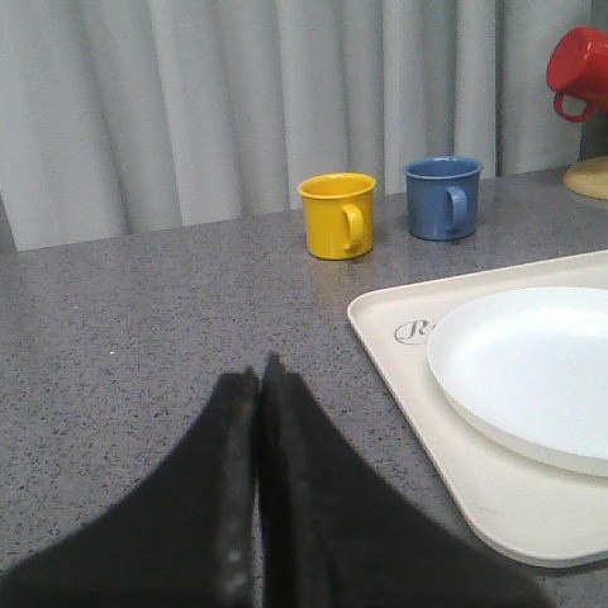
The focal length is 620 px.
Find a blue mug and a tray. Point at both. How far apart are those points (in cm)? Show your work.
Blue mug: pixel (443, 183), depth ≈ 60.5 cm
Tray: pixel (547, 516), depth ≈ 30.4 cm
Difference in the image plane ≈ 21.0 cm
Depth difference = 60.5 - 30.4 = 30.1 cm
Total distance = √(difference in the image plane² + depth difference²) = √(21.0² + 30.1²) = 36.7 cm
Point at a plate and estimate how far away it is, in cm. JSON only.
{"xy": [554, 370], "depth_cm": 40.8}
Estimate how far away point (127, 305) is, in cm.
58.1
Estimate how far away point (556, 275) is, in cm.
53.0
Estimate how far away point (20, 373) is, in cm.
48.8
